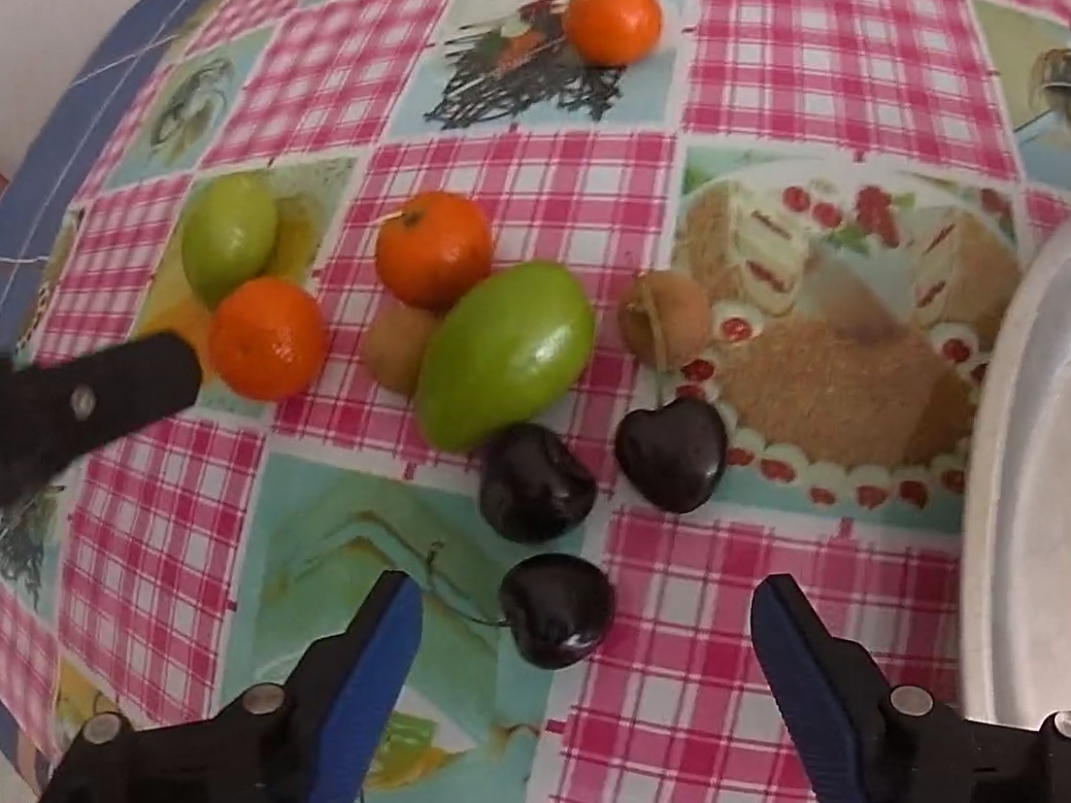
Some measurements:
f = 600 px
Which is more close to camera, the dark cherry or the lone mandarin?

dark cherry

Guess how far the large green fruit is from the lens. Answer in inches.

5.5

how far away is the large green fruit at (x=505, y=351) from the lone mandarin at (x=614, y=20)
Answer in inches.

5.2

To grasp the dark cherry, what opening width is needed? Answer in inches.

1.0

